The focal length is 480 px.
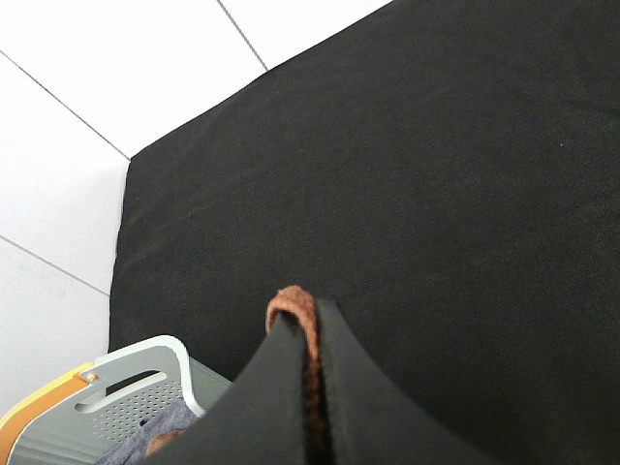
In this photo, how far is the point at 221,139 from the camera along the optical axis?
97.6cm

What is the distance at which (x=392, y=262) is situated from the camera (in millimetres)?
608

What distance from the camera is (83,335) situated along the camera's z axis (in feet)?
2.529

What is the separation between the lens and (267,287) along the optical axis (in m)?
0.691

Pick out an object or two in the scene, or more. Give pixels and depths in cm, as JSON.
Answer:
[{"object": "towel", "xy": [293, 308], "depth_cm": 10.7}]

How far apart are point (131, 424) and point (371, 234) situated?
1.239ft

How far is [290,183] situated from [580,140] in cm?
41.9

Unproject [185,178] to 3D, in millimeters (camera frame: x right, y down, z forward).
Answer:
(-246, -66, 960)

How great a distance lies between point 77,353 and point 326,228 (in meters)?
0.431

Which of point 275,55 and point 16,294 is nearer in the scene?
point 16,294

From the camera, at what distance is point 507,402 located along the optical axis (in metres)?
0.459

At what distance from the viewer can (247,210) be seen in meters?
0.809

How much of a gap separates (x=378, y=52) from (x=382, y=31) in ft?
0.196

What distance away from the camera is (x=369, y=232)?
2.146 feet

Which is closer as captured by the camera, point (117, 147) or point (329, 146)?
point (329, 146)

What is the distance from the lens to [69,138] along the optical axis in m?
0.999

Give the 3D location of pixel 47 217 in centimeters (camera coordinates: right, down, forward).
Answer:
(-44.9, 1.0, 83.2)
